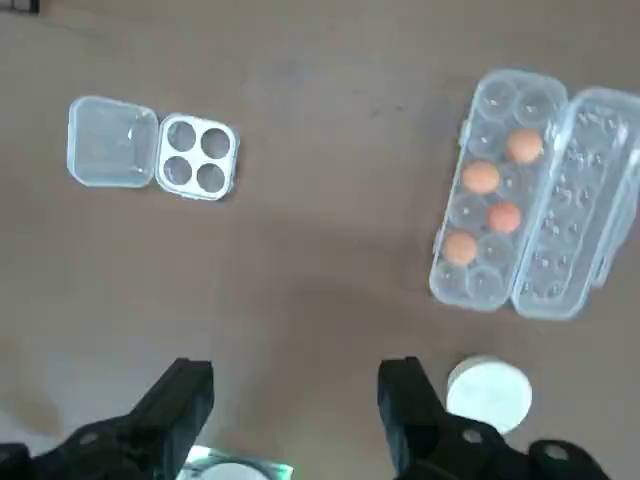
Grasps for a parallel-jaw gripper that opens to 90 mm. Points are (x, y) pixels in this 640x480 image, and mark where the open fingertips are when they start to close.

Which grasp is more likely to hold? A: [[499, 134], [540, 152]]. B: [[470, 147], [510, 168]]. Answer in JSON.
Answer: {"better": "A", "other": "slips"}

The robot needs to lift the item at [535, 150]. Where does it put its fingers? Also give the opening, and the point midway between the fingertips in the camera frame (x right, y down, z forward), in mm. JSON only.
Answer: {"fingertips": [[511, 125], [527, 164]], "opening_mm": 55, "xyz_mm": [251, -126, 491]}

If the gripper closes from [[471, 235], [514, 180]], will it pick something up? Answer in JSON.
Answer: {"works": false, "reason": "slips"}

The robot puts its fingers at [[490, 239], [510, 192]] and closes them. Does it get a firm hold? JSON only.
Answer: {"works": true}

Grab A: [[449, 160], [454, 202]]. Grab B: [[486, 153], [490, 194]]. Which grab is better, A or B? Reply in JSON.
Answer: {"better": "B", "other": "misses"}

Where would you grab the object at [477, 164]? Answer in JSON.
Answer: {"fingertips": [[472, 200], [482, 152]]}

